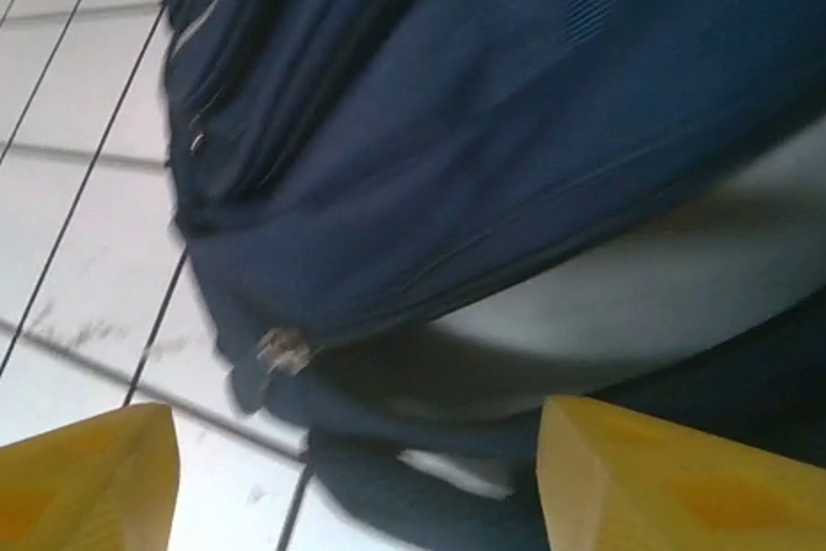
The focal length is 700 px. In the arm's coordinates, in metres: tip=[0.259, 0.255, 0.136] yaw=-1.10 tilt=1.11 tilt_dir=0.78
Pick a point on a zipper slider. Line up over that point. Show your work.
Zipper slider: at (280, 353)
Going straight down, the gripper lands at: (610, 520)
Gap right in the picture ≈ -0.054 m
Gap up in the picture ≈ 0.035 m
Picture right, in the arm's axes = (cos(yaw), sin(yaw)) = (cos(-1.10), sin(-1.10)) = (0.454, -0.891)
Picture up, in the arm's axes = (-sin(yaw), cos(yaw)) = (0.891, 0.454)
Move = gap right × picture right + gap up × picture up = -0.054 × (0.454, -0.891) + 0.035 × (0.891, 0.454) = (0.007, 0.064) m
New position = tip + move = (0.259, 0.255) + (0.007, 0.064) = (0.266, 0.319) m
Distance to move = √(0.007² + 0.064²) = 0.064 m
Lined up before moving (within 0.02 m)? 0.064 ≥ 0.02, so no
